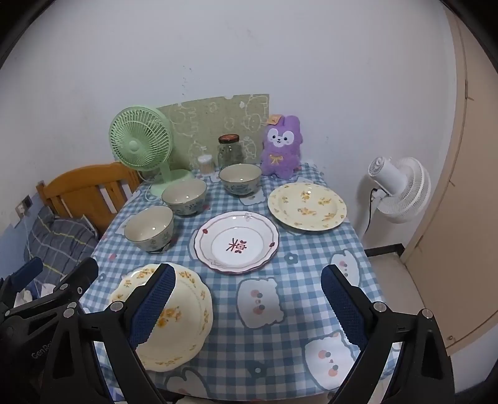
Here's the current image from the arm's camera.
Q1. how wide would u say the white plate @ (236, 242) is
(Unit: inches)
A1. 6.8 in

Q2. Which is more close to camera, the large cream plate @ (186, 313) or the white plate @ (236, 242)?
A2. the large cream plate

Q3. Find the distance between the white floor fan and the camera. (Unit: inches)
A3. 22.1 in

